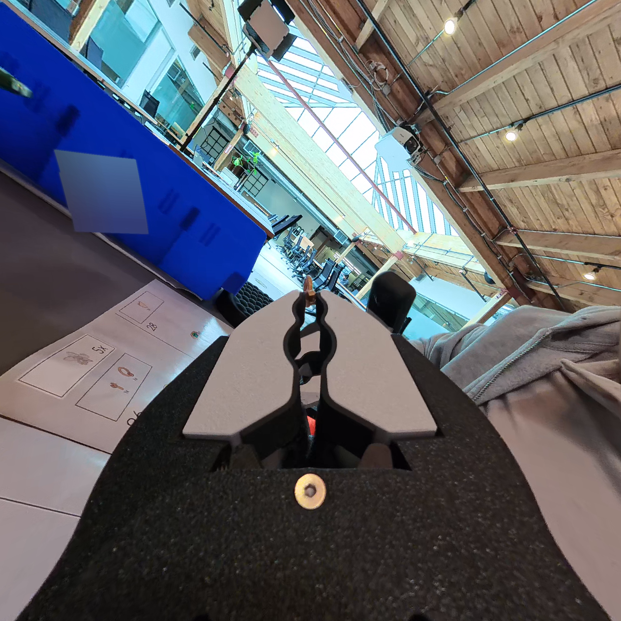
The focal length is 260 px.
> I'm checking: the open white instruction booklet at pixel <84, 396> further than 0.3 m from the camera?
No
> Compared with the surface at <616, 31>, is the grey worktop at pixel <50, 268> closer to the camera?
Yes
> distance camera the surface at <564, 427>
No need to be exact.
0.22 m
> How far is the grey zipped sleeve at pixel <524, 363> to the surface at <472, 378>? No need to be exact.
0.05 m
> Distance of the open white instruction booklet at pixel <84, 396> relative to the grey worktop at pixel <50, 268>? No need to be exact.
0.11 m
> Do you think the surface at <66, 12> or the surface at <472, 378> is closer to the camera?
The surface at <472, 378>
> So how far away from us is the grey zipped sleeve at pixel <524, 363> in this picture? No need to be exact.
0.27 m
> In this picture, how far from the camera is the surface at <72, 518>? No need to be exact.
0.09 m
